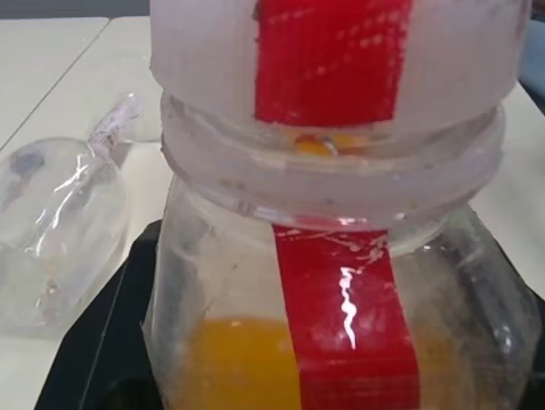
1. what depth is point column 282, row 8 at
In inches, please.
2.4 inches.
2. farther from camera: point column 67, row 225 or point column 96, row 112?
Point column 96, row 112.
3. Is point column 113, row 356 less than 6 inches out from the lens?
Yes.
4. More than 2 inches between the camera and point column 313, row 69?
Yes.
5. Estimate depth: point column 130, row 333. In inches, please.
2.6 inches.
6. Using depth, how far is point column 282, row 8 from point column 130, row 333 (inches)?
1.7 inches.
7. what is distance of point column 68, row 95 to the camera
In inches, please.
18.3 inches.
